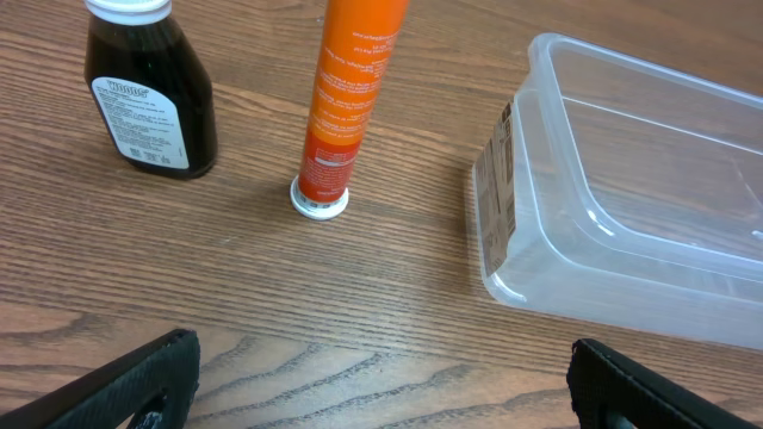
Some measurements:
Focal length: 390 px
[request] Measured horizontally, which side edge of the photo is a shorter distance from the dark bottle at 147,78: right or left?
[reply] left
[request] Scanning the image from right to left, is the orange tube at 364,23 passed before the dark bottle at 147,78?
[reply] yes
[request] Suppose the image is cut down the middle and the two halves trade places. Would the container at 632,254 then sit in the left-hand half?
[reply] yes
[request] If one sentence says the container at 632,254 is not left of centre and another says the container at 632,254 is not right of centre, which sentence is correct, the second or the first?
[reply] the first
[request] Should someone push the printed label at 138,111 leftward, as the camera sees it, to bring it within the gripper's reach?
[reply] no
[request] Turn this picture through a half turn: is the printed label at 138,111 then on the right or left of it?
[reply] right
